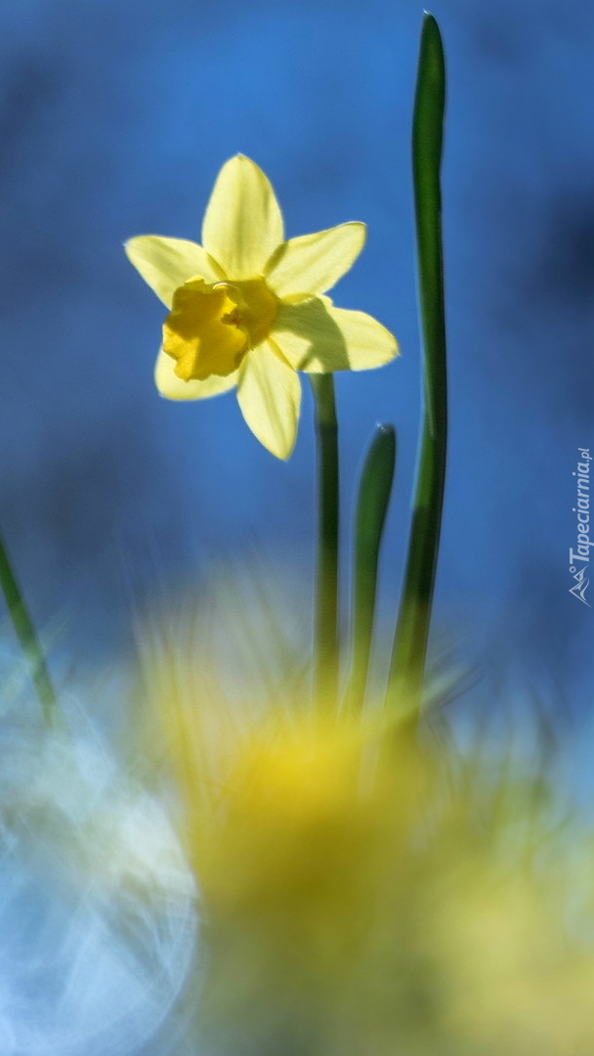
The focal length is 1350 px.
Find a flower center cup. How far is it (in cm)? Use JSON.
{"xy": [216, 326], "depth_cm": 28.1}
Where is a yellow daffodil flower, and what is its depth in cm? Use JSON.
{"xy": [254, 306], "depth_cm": 28.3}
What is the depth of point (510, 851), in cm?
23.6
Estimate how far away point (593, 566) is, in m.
0.307
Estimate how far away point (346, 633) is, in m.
0.262
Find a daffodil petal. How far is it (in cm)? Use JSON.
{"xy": [241, 220], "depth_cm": 27.8}
